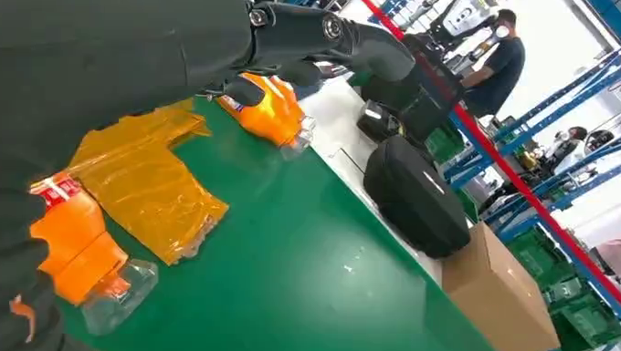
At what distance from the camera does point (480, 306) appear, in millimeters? 774
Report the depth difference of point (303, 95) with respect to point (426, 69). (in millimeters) -1070
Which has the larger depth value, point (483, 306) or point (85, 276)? point (483, 306)
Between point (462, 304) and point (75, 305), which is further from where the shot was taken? point (462, 304)
